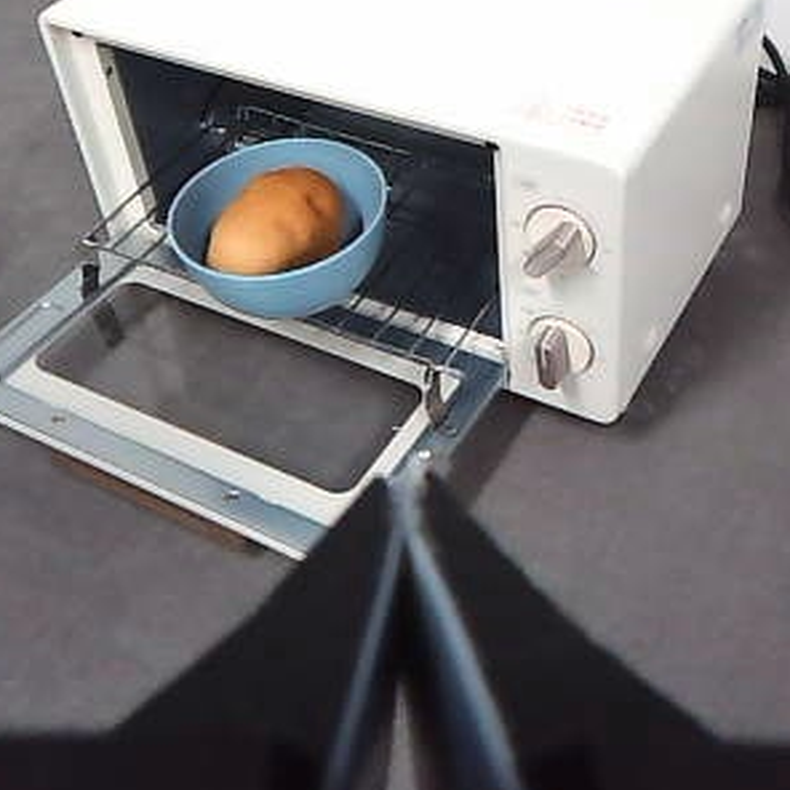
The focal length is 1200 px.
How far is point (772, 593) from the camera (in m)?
0.60
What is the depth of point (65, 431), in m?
0.68
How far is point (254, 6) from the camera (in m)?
0.67
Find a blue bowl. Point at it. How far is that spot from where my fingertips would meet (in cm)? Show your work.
Where the fingertips would meet: pixel (412, 503), depth ~ 13.4 cm
Blue bowl: pixel (289, 294), depth ~ 64.1 cm
Ahead = object depth - fingertip depth = 64.1 - 13.4 = 50.7 cm
Right of the fingertips ~ -6.6 cm
Down from the fingertips ~ -1.3 cm
Total distance = sqrt(ahead**2 + right**2 + down**2) = sqrt(50.7**2 + (-6.6)**2 + (-1.3)**2) = 51.1 cm
